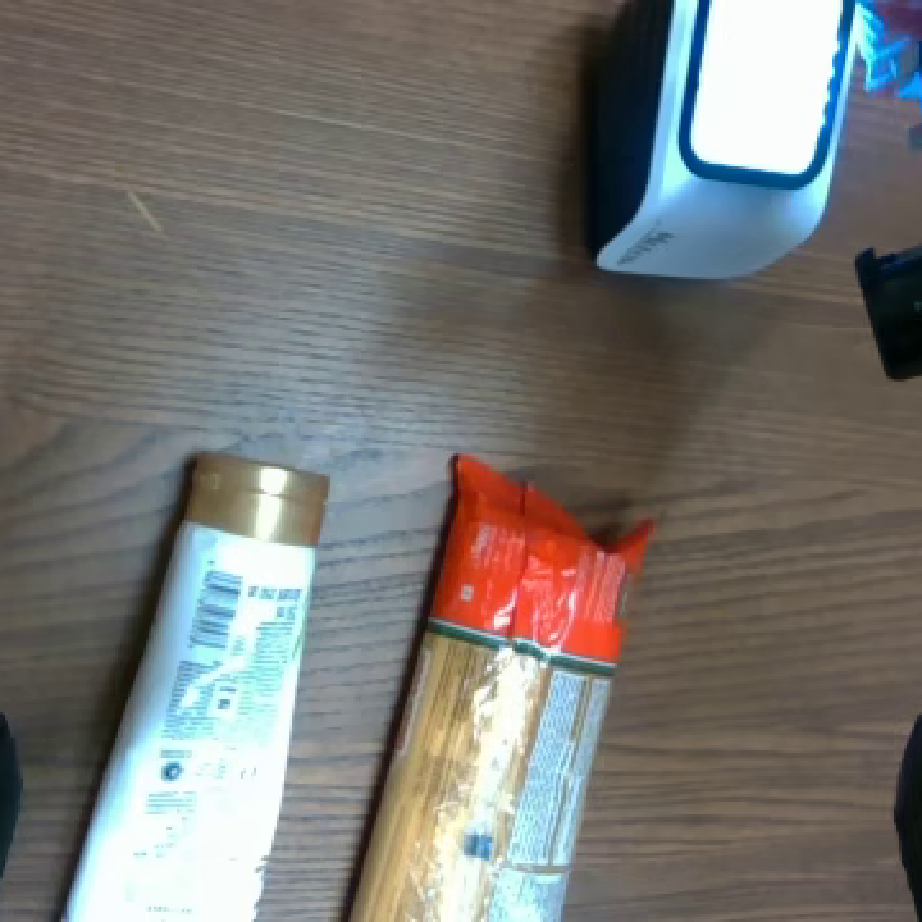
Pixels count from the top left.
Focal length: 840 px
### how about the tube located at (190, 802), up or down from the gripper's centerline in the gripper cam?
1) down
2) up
1)

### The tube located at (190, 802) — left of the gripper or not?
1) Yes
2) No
1)

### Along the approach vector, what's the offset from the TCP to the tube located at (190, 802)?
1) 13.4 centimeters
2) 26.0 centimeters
1)

